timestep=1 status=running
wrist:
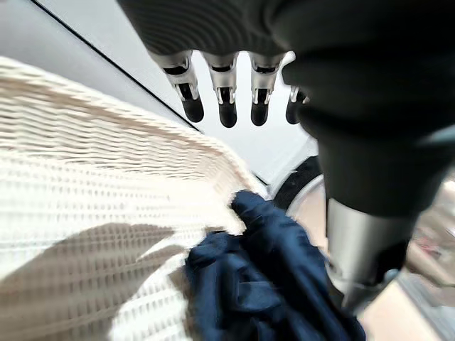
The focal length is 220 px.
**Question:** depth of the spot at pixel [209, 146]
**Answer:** 11.9 inches

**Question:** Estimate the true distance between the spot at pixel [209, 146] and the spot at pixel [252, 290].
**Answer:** 7.8 inches

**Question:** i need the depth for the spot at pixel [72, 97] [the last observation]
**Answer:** 7.2 inches

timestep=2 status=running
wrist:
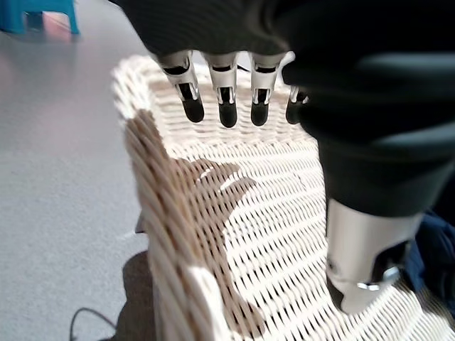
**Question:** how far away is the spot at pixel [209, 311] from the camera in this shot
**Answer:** 3.0 inches

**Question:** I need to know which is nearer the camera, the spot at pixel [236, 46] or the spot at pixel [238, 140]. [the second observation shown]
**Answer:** the spot at pixel [236, 46]

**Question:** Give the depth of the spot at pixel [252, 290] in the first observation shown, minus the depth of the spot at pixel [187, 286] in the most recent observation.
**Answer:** 2.9 inches

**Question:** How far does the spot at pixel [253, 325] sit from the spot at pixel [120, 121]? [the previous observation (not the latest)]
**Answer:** 8.1 inches

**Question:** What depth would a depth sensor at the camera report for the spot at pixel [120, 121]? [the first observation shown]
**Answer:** 8.5 inches

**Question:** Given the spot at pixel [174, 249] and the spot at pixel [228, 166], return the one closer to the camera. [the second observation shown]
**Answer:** the spot at pixel [174, 249]

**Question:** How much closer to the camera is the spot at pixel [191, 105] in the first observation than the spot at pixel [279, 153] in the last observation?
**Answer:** 3.5 inches

